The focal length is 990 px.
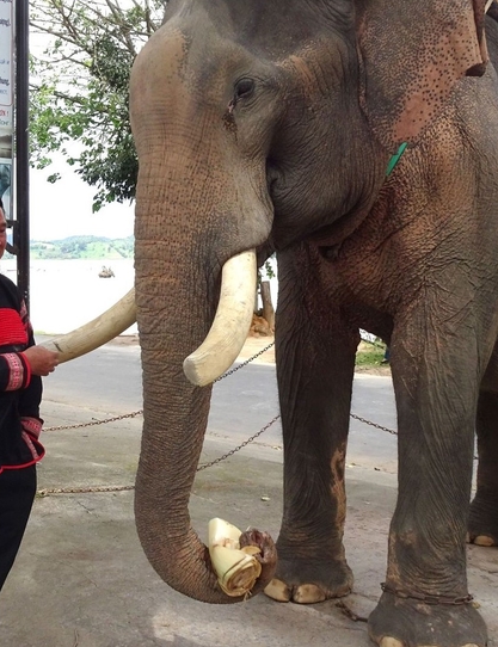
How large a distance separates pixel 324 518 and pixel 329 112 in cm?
176

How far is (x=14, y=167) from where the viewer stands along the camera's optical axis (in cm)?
549

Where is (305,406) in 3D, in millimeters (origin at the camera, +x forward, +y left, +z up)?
(4248, -238, -350)

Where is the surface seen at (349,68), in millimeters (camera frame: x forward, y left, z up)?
(3471, -356, 902)

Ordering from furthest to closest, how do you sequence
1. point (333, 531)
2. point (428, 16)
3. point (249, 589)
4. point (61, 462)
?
point (61, 462) → point (333, 531) → point (428, 16) → point (249, 589)

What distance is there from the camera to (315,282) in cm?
413

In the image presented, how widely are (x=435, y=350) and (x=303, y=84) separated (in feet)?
3.49

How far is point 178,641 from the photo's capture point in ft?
11.9

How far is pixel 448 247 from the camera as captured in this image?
11.7 ft

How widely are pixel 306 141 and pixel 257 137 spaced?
26 centimetres

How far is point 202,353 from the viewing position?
8.52 ft

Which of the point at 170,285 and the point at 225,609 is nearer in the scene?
the point at 170,285

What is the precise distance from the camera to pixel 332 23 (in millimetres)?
3444

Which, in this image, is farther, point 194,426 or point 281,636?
point 281,636

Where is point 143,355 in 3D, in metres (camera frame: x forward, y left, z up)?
(2.95, 0.31, -0.09)

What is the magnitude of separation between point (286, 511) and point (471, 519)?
1.46 m

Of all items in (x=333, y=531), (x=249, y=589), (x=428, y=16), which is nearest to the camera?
(x=249, y=589)

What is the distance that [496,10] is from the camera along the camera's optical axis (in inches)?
166

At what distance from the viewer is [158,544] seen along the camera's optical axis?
2.83 meters

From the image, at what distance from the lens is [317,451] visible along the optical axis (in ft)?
14.0

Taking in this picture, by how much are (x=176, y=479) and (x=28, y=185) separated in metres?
3.09

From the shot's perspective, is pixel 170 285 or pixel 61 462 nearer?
pixel 170 285

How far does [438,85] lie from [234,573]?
1.78 metres
